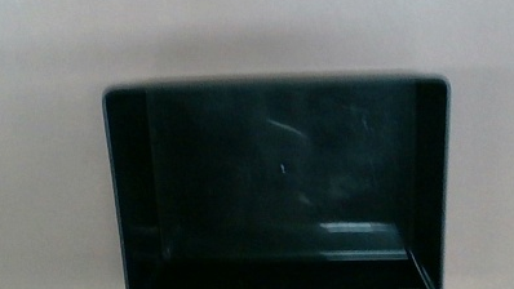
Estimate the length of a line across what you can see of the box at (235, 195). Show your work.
True size ≈ 32.1 cm
Edges: (116, 198), (444, 190)
Apparent size = √((444 - 116)² + (198 - 190)²) = 328 px
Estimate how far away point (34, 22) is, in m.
0.55
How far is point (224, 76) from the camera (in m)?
0.56
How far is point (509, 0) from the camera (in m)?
0.52
